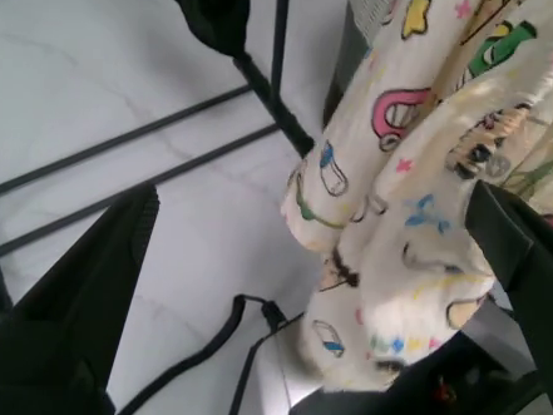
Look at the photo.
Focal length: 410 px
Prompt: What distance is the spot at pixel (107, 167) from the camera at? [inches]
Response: The spot at pixel (107, 167) sits 36.7 inches from the camera.

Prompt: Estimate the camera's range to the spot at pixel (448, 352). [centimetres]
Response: In this image, the depth of the spot at pixel (448, 352) is roughly 55.7 centimetres.

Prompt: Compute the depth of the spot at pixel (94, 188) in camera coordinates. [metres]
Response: In this image, the depth of the spot at pixel (94, 188) is roughly 0.907 metres.

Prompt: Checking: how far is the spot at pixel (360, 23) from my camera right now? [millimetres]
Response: Measured from the camera, the spot at pixel (360, 23) is 706 millimetres away.

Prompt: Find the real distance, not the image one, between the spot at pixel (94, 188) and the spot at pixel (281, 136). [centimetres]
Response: Measured in 3D, the distance from the spot at pixel (94, 188) to the spot at pixel (281, 136) is 44.5 centimetres.

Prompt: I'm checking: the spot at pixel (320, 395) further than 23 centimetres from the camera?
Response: Yes

